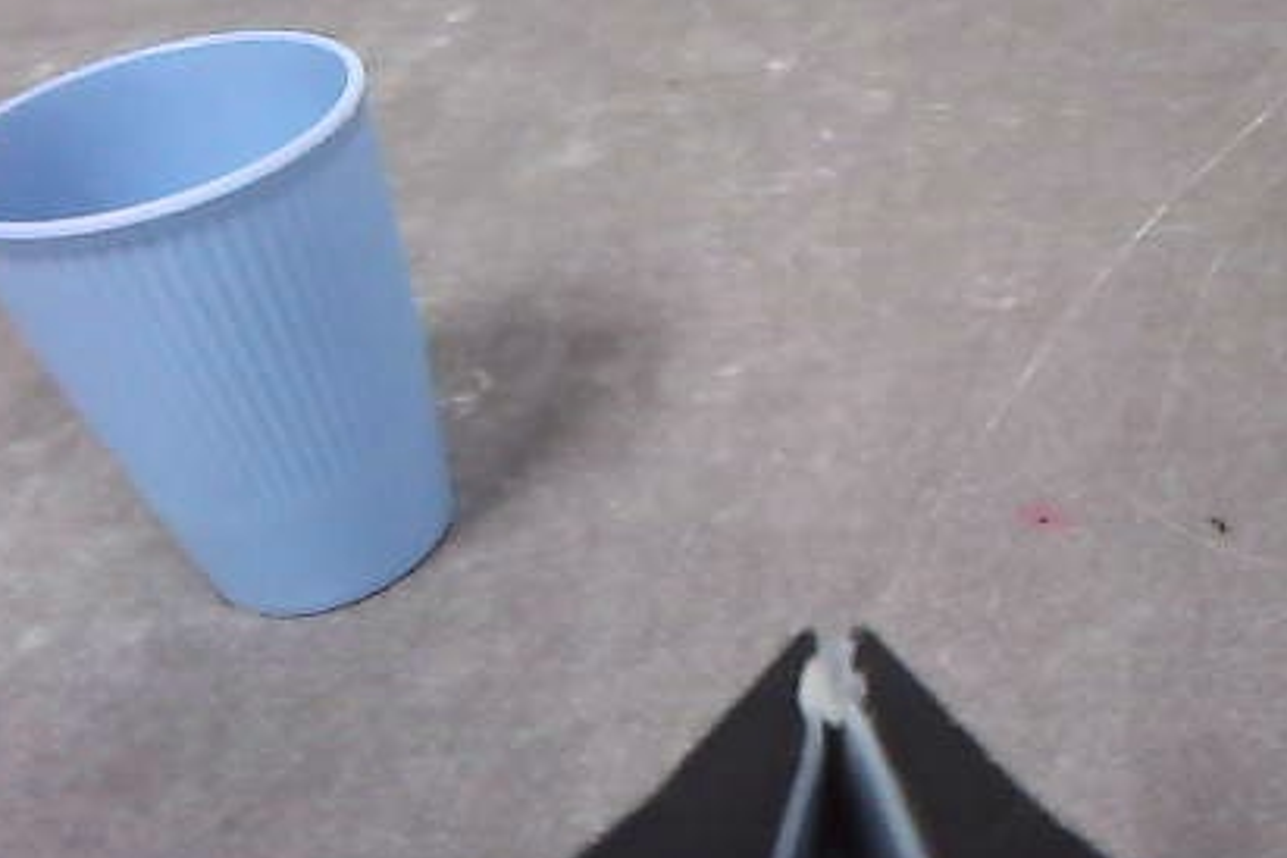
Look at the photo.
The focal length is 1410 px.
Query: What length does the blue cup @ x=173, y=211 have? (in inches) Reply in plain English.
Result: Along its longest axis, the blue cup @ x=173, y=211 measures 4.8 inches.
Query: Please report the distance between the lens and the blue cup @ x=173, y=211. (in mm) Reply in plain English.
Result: The blue cup @ x=173, y=211 is at a depth of 244 millimetres.
